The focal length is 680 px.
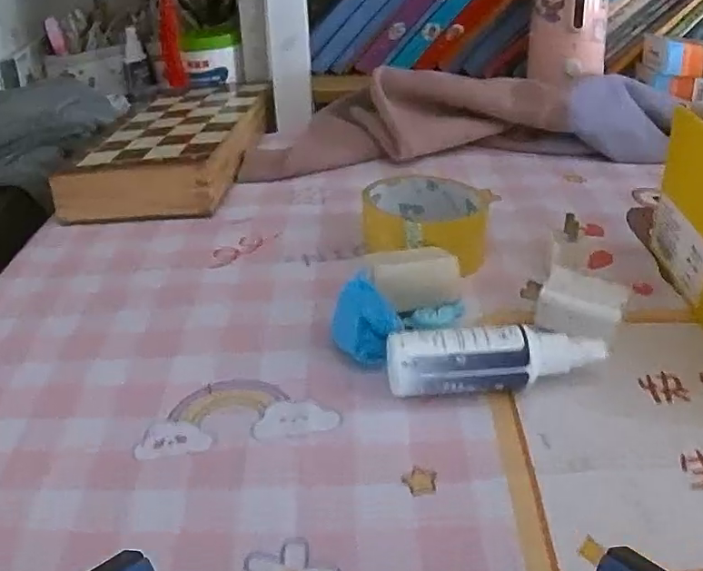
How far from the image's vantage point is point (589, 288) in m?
0.396

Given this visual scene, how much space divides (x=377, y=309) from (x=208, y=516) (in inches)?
5.78

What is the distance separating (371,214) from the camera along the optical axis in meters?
0.467

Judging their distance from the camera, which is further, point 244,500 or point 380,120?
point 380,120

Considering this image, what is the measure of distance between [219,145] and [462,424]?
350 millimetres

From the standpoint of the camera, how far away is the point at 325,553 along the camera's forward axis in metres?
0.271

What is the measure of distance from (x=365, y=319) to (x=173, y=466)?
0.420ft

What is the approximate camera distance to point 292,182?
61.8cm

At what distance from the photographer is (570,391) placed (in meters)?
0.355

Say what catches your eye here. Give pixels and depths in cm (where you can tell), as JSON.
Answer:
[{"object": "white block", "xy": [581, 306], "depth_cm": 38.4}, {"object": "wooden chess box", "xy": [159, 156], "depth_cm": 55.9}, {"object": "pink checked tablecloth", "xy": [213, 492], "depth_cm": 30.2}, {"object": "yellow tape roll", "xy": [427, 215]}, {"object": "beige block", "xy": [418, 279], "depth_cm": 40.5}]

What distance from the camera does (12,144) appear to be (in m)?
0.606

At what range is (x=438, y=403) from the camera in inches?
13.84

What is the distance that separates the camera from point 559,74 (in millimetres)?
704

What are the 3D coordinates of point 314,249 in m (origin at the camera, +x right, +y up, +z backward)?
(-0.027, 0.027, -0.504)

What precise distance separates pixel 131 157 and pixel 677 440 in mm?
479

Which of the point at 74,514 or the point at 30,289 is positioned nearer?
the point at 74,514

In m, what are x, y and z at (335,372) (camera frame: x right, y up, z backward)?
(-0.009, -0.048, -0.376)

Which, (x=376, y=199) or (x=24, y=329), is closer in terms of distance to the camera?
(x=24, y=329)
